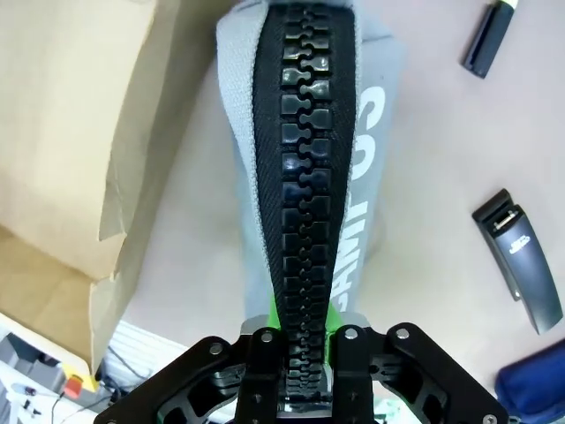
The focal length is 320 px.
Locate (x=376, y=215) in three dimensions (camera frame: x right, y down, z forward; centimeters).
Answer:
(6.1, -0.3, 20.2)

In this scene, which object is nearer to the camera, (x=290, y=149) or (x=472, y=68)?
(x=290, y=149)

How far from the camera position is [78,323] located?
0.207 meters

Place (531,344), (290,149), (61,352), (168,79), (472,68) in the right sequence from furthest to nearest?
(531,344) → (61,352) → (472,68) → (168,79) → (290,149)

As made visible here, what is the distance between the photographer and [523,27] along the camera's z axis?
129 mm

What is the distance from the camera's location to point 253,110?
7.3 centimetres

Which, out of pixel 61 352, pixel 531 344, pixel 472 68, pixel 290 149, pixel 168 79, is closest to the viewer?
pixel 290 149

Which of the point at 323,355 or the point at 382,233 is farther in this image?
the point at 382,233

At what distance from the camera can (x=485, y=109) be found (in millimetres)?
160

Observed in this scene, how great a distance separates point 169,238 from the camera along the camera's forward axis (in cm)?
21.9

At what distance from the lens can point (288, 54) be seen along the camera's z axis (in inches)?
2.57

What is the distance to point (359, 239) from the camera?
0.633 feet

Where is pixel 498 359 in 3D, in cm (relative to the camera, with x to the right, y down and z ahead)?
(25.5, 16.4, 29.3)

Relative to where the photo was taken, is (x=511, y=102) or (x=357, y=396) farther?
(x=511, y=102)

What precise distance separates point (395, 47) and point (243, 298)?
0.203m

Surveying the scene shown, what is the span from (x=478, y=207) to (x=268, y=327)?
0.169 m

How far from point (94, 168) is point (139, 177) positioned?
0.347 feet

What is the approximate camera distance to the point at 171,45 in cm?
8.8

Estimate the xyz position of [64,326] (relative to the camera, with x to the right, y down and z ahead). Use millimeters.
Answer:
(-167, 82, 198)

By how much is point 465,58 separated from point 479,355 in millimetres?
302

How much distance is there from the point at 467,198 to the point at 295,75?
0.175 metres

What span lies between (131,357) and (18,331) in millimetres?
423

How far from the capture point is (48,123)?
0.572 feet
